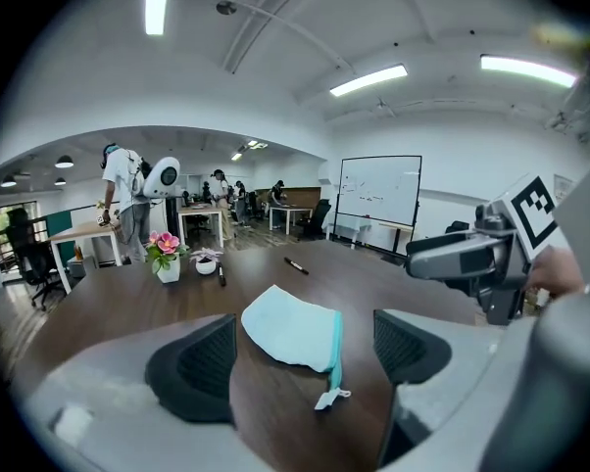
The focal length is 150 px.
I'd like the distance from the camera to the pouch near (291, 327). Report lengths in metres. 0.23m
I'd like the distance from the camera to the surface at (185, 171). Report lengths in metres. 4.22m
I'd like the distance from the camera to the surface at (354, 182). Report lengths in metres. 2.00m
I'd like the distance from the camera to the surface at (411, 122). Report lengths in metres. 1.87m
